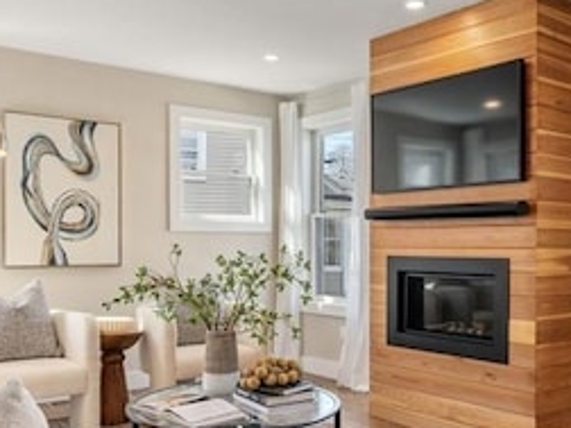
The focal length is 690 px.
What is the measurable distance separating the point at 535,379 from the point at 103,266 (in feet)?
10.9

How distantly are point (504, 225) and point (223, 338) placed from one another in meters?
1.70

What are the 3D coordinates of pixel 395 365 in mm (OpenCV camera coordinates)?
(729, 997, 4419)

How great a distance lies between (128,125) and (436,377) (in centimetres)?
310

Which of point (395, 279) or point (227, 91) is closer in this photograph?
point (395, 279)

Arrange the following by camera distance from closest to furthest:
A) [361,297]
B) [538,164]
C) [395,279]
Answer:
[538,164] < [395,279] < [361,297]

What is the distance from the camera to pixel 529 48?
3.67 metres

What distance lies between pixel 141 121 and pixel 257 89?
1.18m

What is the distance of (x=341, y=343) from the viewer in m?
5.82

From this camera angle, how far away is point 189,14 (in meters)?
4.25

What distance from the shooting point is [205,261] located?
19.6ft

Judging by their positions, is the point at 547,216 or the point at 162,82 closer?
the point at 547,216

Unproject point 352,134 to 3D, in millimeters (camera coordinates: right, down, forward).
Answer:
(583, -668, 5821)

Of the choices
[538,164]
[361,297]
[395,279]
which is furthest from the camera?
[361,297]

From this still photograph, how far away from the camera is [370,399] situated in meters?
4.71

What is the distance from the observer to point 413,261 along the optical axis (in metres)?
4.32

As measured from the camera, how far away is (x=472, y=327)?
3989 millimetres

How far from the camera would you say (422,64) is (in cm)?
430

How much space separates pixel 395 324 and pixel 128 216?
236 cm

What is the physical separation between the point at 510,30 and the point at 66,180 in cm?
329

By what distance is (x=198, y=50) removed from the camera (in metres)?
5.06

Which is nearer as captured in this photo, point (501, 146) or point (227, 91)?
point (501, 146)

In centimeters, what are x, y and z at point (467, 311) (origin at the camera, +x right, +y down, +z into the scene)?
(110, 59, 402)
